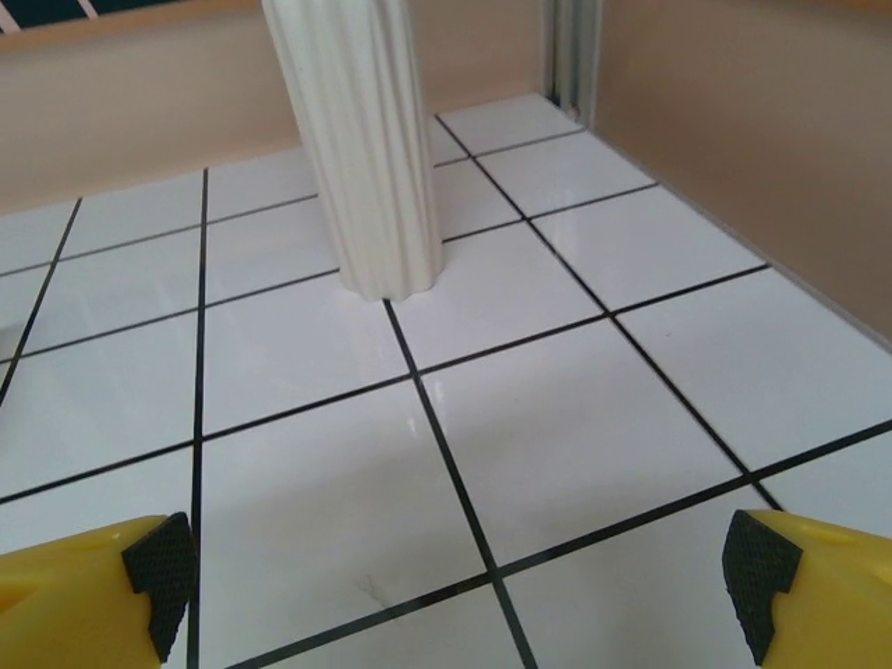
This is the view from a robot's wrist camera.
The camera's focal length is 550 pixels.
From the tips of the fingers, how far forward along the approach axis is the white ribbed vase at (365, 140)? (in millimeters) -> 180 millimeters
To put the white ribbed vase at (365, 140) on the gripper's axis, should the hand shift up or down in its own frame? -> up
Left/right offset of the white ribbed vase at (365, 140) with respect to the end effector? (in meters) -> left by 0.037 meters
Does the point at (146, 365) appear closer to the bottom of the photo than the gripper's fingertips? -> no
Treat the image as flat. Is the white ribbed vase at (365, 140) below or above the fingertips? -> above
